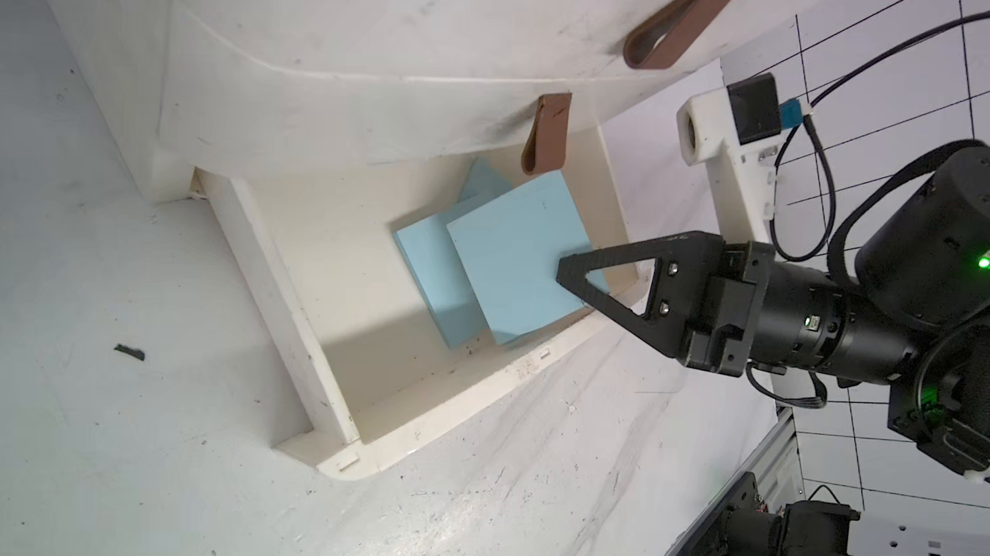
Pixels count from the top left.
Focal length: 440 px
**How far away does the brown handle at [657, 43] sit from the point where this was shot?**
15.6 cm

**gripper aperture needed for the blue sticky note at [514, 237]?**
6.9 cm

**Can you estimate how far the blue sticky note at [514, 237] is from the brown handle at [657, 43]?**
11.1 cm

**How far off is the blue sticky note at [514, 237] from whoever took this picture?**
24.1 cm

